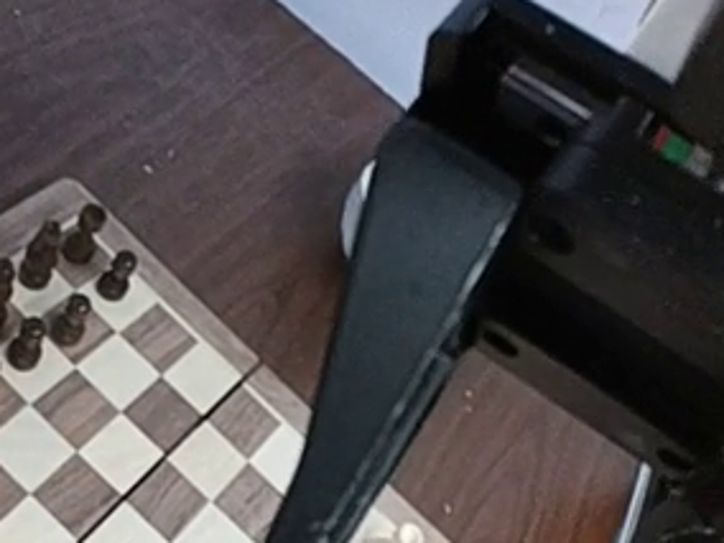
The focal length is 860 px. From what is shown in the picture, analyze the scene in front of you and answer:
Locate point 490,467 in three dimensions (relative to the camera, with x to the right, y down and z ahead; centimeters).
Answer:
(8.0, 12.1, 51.7)

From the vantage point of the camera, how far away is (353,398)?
10.8 centimetres

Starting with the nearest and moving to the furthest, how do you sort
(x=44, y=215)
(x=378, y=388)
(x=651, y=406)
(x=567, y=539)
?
(x=378, y=388) → (x=651, y=406) → (x=44, y=215) → (x=567, y=539)

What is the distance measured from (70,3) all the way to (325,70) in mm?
209

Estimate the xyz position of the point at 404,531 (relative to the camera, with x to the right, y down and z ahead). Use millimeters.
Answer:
(21, 132, 423)

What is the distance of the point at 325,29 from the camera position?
0.729 metres

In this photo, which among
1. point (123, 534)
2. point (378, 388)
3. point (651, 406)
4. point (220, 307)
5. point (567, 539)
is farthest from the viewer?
point (567, 539)

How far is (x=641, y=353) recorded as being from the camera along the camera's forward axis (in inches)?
5.68

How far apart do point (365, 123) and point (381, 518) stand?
338 mm

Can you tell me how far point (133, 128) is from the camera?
1.714 ft

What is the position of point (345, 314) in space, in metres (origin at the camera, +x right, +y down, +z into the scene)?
(-0.002, 0.006, 0.109)

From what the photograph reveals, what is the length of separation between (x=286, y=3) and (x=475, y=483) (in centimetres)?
46.7

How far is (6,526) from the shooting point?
1.039 ft

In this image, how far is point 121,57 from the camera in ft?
1.814

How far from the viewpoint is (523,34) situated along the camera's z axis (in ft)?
0.392

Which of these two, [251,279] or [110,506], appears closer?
[110,506]

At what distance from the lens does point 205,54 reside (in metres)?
0.604

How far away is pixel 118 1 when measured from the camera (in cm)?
58.8

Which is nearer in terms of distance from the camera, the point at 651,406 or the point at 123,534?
the point at 651,406

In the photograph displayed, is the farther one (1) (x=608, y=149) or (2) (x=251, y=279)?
(2) (x=251, y=279)

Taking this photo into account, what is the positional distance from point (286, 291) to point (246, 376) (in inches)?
3.68

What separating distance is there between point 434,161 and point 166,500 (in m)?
0.294
